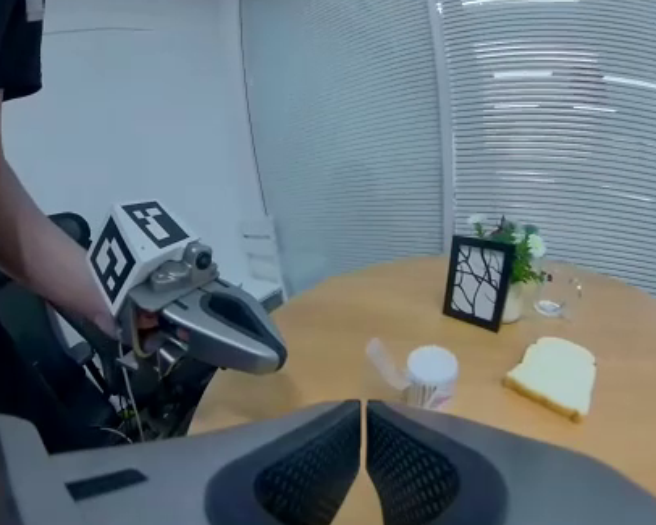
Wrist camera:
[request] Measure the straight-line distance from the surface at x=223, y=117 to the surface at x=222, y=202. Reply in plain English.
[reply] approx 19.9 inches
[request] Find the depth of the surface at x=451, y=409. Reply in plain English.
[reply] Somewhere near 9.4 inches.
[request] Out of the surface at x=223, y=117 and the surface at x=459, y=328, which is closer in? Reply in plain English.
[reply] Closer: the surface at x=459, y=328
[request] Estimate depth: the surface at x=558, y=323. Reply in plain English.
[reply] Roughly 12.7 inches.
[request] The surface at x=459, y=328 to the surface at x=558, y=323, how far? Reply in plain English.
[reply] I'd say 7.9 inches.
